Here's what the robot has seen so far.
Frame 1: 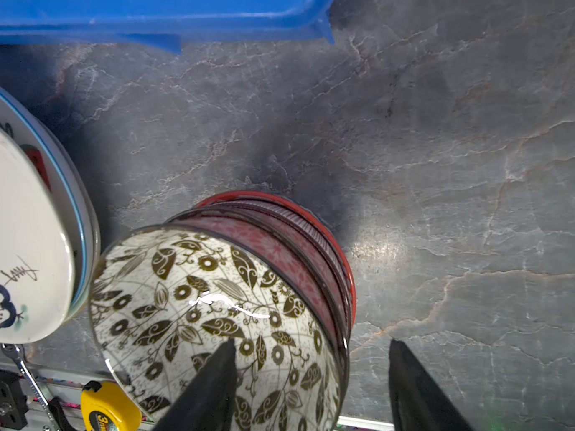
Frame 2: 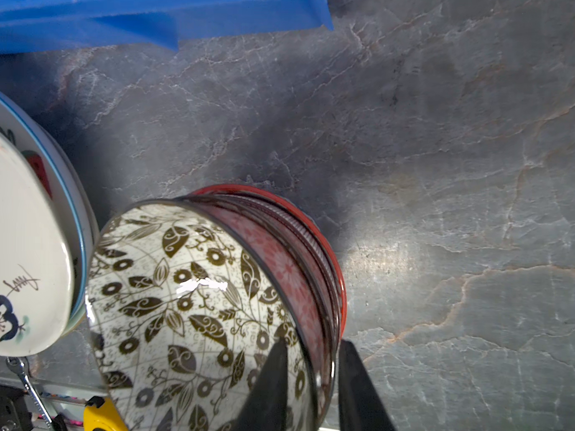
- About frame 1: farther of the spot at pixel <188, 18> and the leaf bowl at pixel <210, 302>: The leaf bowl at pixel <210, 302>
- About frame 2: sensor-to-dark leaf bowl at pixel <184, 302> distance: 16.2 cm
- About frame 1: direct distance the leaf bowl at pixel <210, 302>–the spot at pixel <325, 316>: 9.3 cm
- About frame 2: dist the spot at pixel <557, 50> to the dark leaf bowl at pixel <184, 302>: 23.7 cm
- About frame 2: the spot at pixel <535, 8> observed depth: 13.1 cm
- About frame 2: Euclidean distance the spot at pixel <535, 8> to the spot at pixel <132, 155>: 27.1 cm
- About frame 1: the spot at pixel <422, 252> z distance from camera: 19.3 cm
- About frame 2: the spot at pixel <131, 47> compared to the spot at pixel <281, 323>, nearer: The spot at pixel <281, 323>
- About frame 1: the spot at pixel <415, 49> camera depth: 15.7 cm
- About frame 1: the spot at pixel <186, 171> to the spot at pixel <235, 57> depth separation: 3.6 cm
